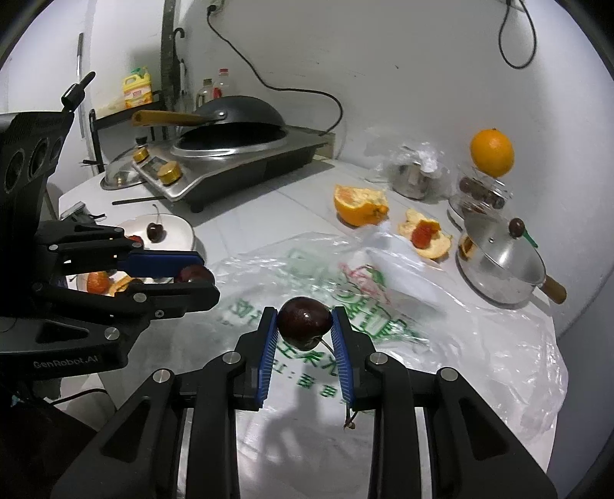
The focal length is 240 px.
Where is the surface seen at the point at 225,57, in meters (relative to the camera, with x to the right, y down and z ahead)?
(-0.294, -0.733, 0.640)

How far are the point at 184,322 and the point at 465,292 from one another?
35.5cm

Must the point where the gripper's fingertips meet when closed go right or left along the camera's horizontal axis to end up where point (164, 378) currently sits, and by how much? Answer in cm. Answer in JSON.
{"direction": "left", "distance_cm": 4.9}

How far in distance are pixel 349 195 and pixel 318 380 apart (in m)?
0.279

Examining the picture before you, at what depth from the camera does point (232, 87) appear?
65.9cm

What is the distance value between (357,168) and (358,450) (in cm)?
60.4

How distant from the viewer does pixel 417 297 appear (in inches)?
7.49

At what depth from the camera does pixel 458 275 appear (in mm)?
299

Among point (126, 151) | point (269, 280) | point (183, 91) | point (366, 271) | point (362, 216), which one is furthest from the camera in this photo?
point (183, 91)

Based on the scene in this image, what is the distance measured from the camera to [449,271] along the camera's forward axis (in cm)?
30.5

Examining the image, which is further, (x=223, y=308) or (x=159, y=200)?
(x=159, y=200)

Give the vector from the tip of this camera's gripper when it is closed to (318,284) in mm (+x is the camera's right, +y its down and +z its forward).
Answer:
(15, -1, 120)

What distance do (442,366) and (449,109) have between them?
534mm

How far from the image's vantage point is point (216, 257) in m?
0.299

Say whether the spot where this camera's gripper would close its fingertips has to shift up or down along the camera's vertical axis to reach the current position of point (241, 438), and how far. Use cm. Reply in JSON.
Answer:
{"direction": "down", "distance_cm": 11.0}

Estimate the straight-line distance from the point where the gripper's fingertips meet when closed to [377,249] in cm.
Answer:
10.6

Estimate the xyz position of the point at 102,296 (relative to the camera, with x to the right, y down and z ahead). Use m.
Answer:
(-0.093, 0.021, 0.079)

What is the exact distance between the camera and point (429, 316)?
0.640ft

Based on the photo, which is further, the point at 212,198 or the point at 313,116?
the point at 313,116

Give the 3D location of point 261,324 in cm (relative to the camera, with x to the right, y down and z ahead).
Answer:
(-1.9, 3.3, 10.3)

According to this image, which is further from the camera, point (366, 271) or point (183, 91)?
point (183, 91)

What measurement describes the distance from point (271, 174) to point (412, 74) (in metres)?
0.423

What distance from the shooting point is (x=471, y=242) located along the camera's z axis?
0.919ft

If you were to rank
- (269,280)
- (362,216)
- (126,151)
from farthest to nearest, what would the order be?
(126,151), (362,216), (269,280)

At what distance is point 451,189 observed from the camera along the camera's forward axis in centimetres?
49.6

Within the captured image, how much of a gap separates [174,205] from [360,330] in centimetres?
38.6

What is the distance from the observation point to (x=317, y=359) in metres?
0.202
